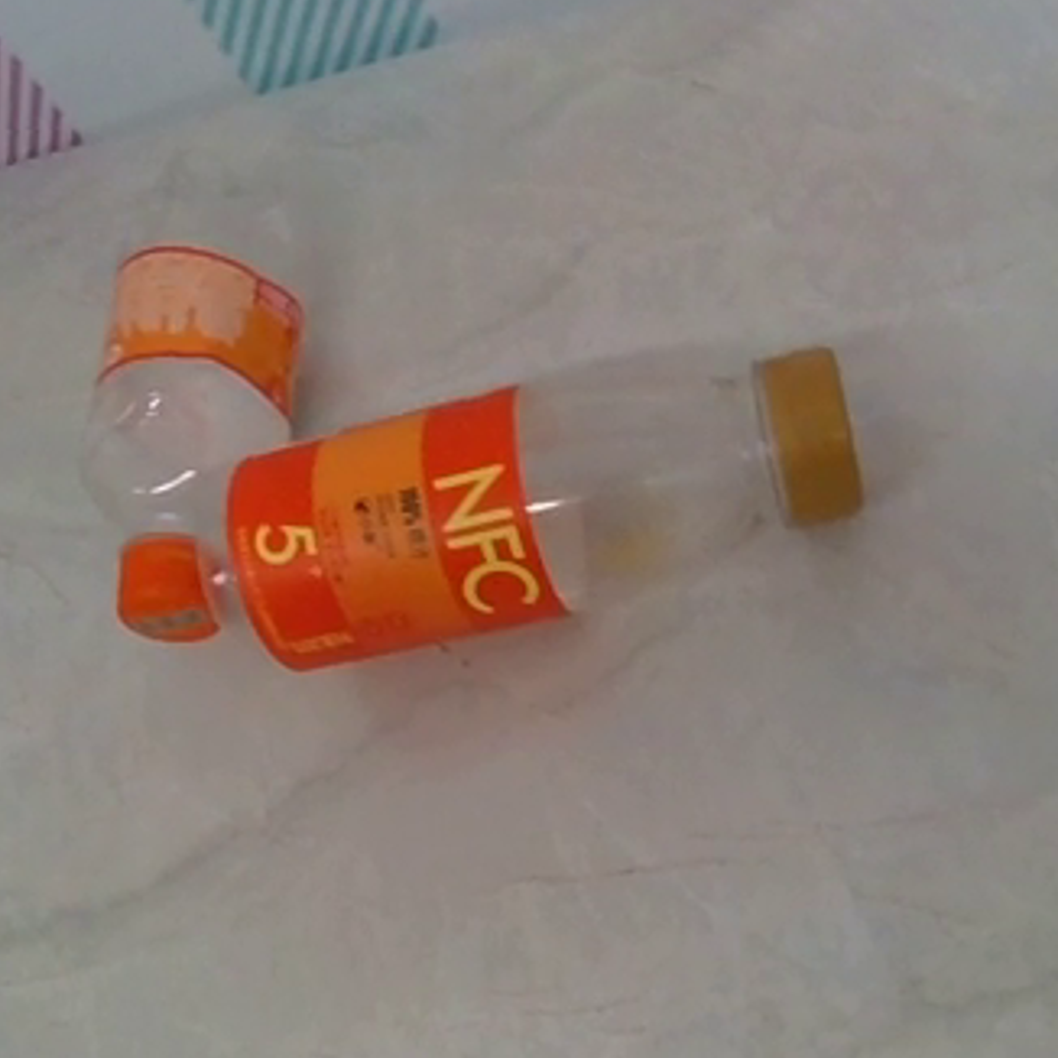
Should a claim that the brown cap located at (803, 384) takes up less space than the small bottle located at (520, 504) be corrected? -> no
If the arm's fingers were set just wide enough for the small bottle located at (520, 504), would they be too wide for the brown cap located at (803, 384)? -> yes
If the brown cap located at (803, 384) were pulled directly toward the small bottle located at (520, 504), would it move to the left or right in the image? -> left
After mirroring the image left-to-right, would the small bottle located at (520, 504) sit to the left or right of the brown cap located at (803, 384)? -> right
